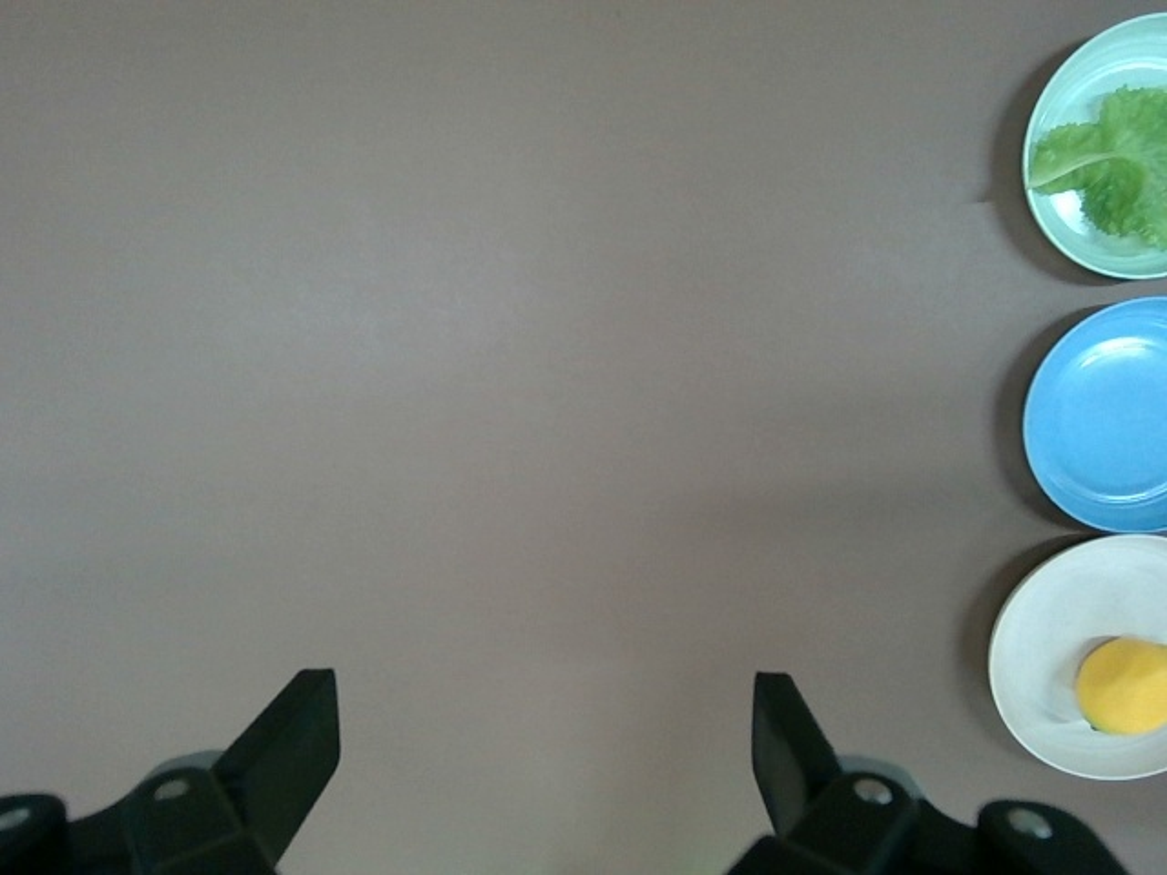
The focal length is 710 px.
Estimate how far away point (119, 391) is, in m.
0.634
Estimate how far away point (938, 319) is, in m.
0.600
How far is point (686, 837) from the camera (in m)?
0.674
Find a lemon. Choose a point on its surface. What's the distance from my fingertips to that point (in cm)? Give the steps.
Where the fingertips would meet: at (544, 712), depth ≈ 16.4 cm
Lemon: at (1122, 686), depth ≈ 58.4 cm
Ahead = object depth - fingertip depth = 58.4 - 16.4 = 42.0 cm
Right of the fingertips ≈ 45.5 cm
Down from the fingertips ≈ 13.9 cm
Straight-line distance = √(ahead² + right² + down²) = √(42.0² + 45.5² + 13.9²) = 63.5 cm
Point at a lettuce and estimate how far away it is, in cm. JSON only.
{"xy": [1122, 157], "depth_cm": 55.8}
